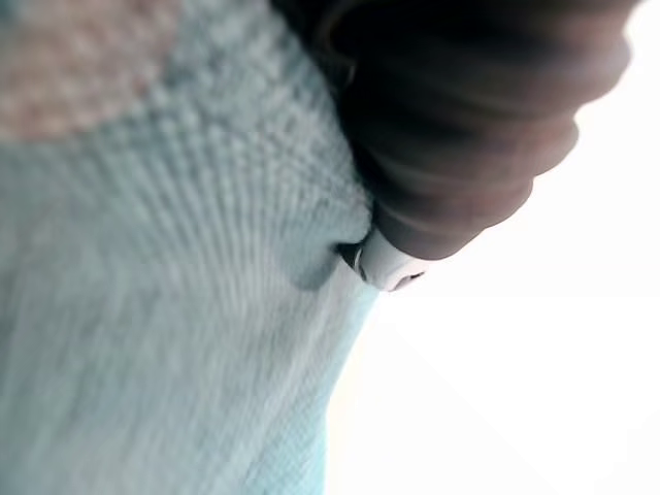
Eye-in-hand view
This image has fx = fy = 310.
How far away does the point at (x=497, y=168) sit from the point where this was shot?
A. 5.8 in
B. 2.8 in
B. 2.8 in

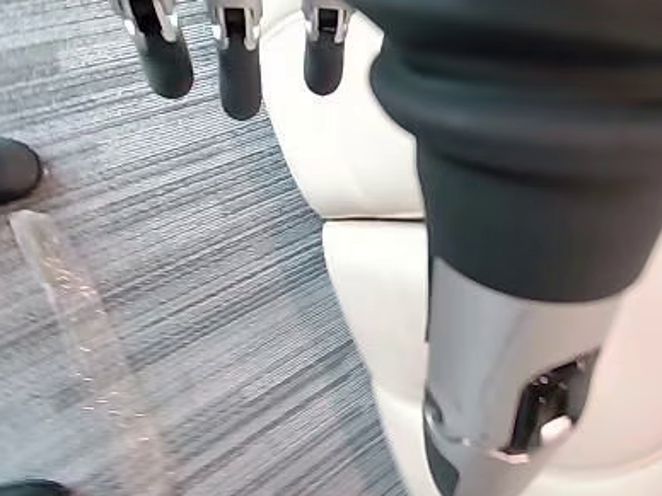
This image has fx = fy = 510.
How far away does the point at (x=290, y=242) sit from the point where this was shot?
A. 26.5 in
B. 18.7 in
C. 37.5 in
A. 26.5 in

